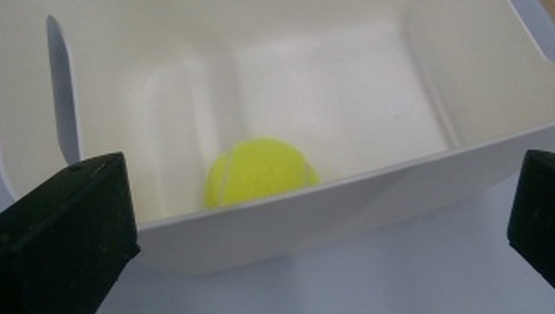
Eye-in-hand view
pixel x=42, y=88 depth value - 0.168 m.
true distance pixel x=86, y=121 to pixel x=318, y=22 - 0.189 m.
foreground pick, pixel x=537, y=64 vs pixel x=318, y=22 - Pixel x=537, y=64.
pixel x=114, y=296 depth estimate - 0.247 m.
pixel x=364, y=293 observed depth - 0.249 m.
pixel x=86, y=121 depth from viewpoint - 0.215 m.
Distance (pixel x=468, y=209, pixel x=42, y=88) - 0.263 m.
